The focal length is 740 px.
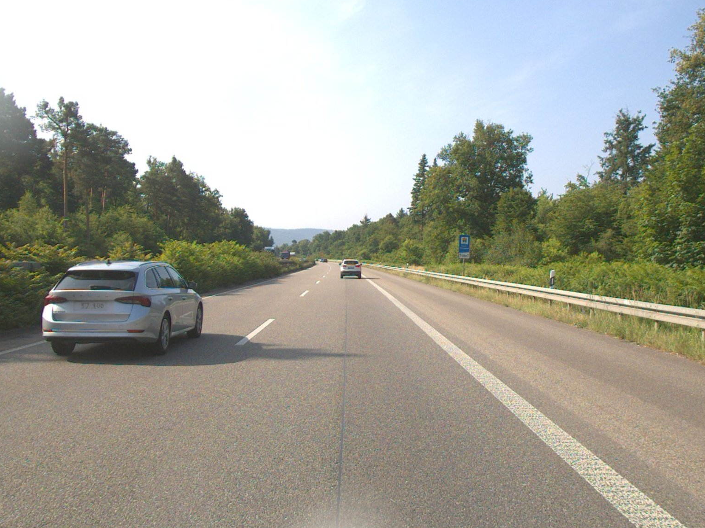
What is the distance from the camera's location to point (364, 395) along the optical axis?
27.7ft

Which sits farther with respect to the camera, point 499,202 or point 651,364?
point 499,202

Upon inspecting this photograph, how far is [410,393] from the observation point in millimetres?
8648

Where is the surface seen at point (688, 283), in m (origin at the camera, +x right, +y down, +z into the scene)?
(7.28, 0.40, 16.01)

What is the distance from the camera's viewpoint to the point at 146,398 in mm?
8274

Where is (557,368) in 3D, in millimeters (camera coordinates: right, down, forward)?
(2941, 1440, 10670)

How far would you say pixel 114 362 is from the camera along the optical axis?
11104 mm

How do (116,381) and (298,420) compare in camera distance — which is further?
(116,381)

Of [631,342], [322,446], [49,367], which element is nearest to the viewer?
[322,446]

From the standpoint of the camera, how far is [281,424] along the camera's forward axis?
6942 millimetres

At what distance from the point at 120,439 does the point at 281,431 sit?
4.48ft

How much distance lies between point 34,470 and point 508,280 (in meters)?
28.2

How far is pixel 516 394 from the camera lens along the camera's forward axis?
28.2 feet

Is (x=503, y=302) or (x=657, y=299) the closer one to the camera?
(x=657, y=299)

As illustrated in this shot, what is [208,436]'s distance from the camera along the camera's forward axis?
21.3 ft

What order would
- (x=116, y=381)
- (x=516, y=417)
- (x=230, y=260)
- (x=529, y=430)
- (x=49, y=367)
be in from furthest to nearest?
(x=230, y=260) → (x=49, y=367) → (x=116, y=381) → (x=516, y=417) → (x=529, y=430)

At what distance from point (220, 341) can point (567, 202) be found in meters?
68.7

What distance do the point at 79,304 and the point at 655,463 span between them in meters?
6.97

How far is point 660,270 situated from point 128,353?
13.9m

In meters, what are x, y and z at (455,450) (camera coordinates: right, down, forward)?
(0.84, 1.44, 6.03)

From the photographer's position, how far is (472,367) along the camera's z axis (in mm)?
10695

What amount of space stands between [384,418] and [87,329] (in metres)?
4.31

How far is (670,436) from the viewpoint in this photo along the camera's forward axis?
657 cm
